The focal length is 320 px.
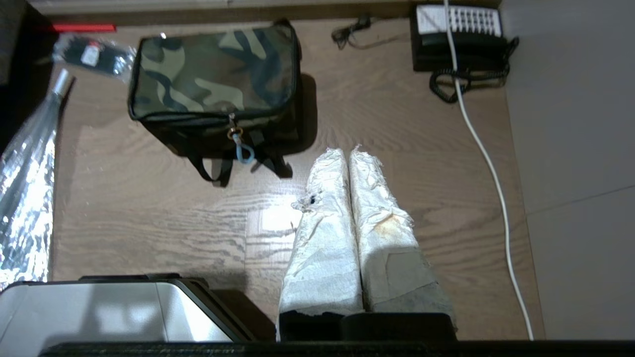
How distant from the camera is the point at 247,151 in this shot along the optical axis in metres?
0.686

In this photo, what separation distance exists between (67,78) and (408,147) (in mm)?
864

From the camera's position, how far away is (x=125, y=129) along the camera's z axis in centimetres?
78.0

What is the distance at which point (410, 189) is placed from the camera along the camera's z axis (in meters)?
0.703

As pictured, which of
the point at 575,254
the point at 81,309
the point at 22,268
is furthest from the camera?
the point at 22,268

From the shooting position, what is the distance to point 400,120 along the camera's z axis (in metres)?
0.747

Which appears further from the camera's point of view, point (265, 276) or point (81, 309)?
point (265, 276)

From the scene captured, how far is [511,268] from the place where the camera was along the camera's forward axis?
648 mm

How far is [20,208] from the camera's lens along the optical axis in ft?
2.280

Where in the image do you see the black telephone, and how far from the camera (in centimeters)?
(459, 41), 70.5 centimeters

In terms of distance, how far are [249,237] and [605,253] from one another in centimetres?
62.2

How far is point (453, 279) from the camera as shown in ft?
2.135

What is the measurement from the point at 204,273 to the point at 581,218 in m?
0.708

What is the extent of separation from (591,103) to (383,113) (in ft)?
1.244

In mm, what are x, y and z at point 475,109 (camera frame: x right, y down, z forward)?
(366, -164, 743)

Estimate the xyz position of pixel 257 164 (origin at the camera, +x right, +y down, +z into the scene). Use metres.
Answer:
(-0.141, -0.036, 0.737)

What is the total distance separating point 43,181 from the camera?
73.4 cm

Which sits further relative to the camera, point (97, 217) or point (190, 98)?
point (97, 217)
